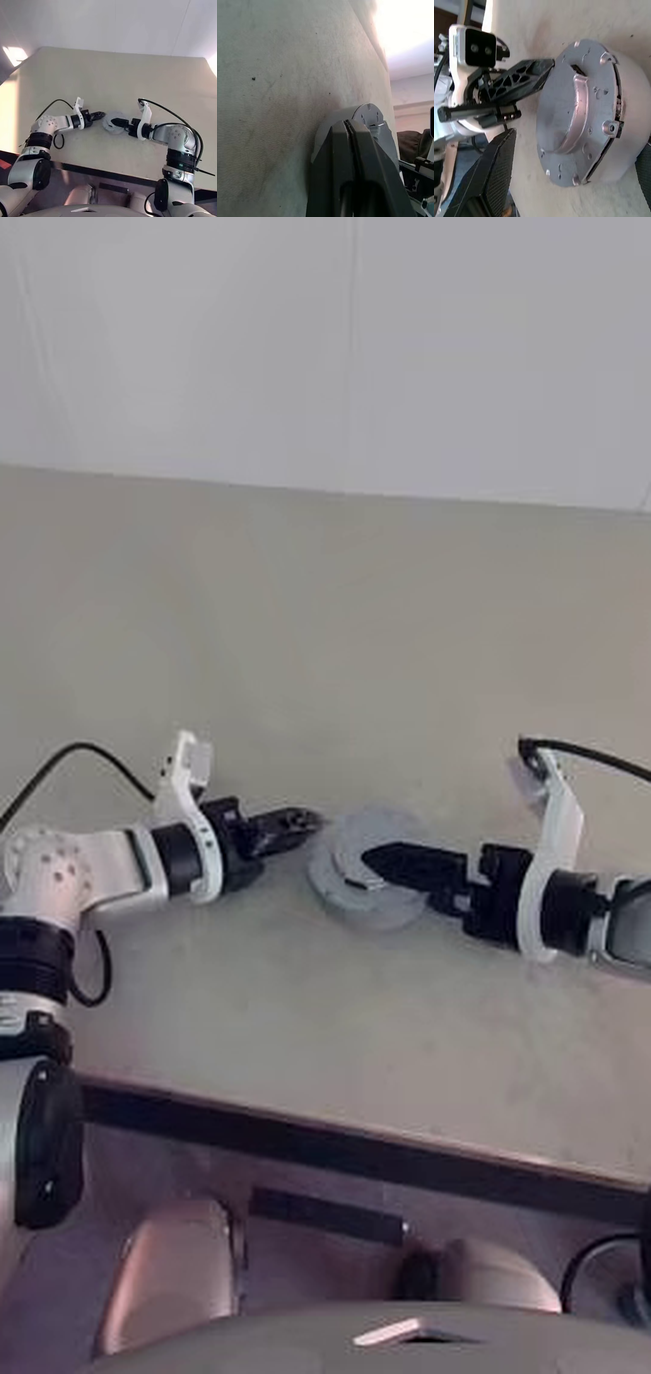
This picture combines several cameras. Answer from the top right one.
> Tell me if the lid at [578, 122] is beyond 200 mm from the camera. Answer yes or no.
no
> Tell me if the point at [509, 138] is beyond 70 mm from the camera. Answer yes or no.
yes
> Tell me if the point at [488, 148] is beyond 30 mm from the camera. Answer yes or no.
yes
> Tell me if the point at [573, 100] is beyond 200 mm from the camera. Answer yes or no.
no
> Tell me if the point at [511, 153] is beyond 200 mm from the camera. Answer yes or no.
no
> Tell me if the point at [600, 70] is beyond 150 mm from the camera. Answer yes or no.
no
